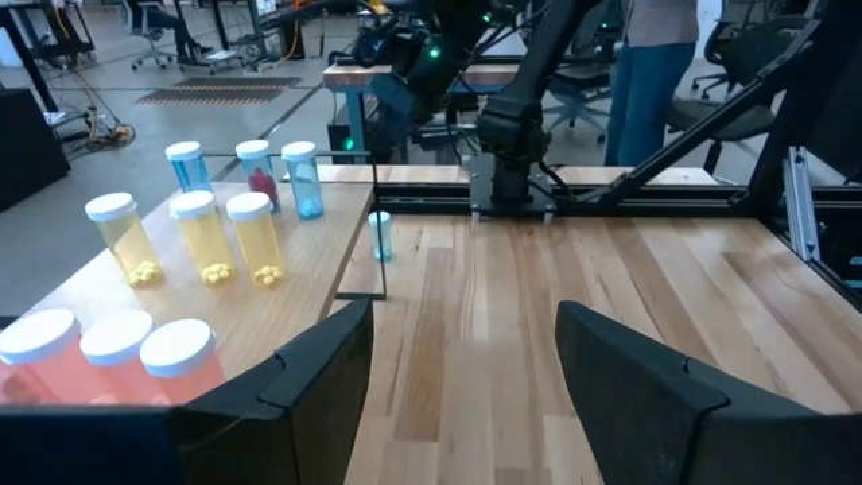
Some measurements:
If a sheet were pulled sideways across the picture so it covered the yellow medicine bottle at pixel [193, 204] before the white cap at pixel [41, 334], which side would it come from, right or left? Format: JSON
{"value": "right"}
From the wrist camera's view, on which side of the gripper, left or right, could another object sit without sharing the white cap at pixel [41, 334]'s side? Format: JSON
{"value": "right"}
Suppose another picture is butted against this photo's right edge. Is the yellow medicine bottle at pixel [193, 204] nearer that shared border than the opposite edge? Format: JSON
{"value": "no"}
